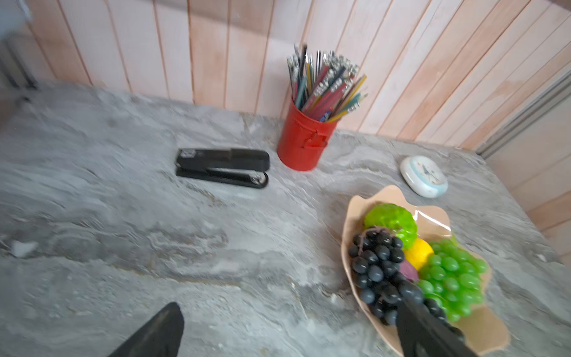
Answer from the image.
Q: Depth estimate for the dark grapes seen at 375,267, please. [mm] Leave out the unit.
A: 258
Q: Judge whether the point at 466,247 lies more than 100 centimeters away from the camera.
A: No
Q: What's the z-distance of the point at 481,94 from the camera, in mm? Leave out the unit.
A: 583
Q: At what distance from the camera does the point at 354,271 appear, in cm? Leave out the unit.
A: 27.2
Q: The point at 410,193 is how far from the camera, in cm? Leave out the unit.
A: 49.1
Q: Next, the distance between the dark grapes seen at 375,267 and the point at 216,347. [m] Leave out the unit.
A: 0.204
